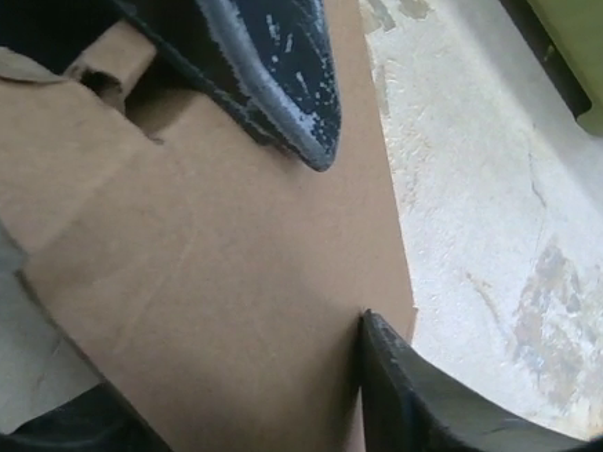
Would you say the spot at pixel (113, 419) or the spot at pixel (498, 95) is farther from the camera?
The spot at pixel (498, 95).
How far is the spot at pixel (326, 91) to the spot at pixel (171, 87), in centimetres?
About 2.6 cm.
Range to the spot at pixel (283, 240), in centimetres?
About 10.3 cm.
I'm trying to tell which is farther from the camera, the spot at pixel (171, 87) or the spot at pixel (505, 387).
The spot at pixel (505, 387).
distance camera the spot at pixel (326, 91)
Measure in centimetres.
About 9.3 cm.
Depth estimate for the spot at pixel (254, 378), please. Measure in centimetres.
About 9.3 cm.
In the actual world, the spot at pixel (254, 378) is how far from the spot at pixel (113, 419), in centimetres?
About 2.6 cm.
